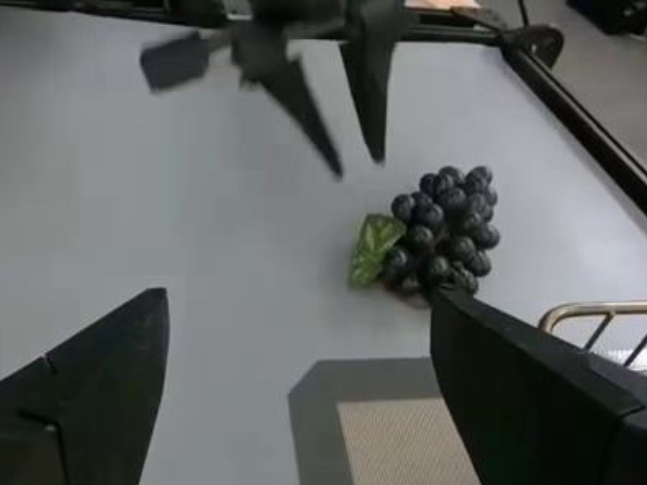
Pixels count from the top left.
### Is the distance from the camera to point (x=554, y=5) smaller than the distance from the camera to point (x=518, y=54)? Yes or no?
No

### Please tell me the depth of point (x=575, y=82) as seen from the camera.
2657 mm

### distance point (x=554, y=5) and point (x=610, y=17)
319 mm

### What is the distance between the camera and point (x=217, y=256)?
344 mm

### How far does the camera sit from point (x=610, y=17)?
3255 mm

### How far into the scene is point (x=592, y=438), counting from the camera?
68 mm

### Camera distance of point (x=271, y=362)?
298 mm

